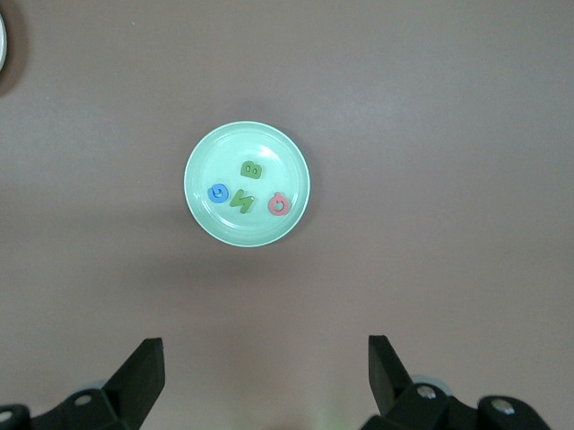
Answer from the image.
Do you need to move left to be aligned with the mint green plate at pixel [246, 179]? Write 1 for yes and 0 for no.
1
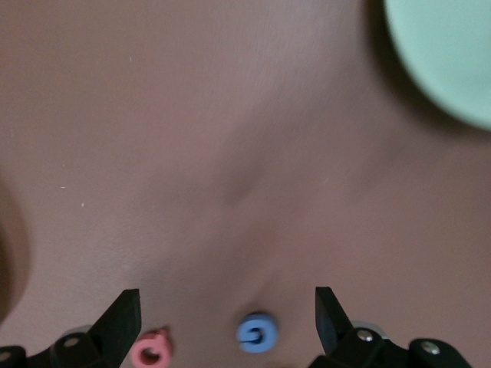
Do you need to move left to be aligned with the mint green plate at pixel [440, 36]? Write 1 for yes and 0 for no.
0
